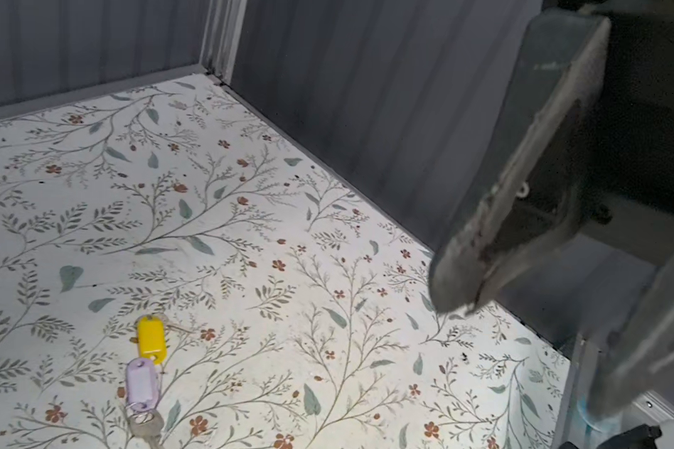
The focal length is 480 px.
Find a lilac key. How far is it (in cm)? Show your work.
Position in the image: (141, 373)
Opposite edges: (142, 413), (143, 358)
Size in the image = √((143 - 142)² + (413 - 358)²) = 55 px
Real size ≈ 4.5 cm
Distance from the camera = focal length · real size / size in the image = 480 · 4.5 / 55 = 39.3 cm
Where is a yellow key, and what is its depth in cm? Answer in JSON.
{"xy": [150, 328], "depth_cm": 44.6}
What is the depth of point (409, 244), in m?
0.71
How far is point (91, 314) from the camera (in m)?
0.43
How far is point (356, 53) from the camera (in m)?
0.71
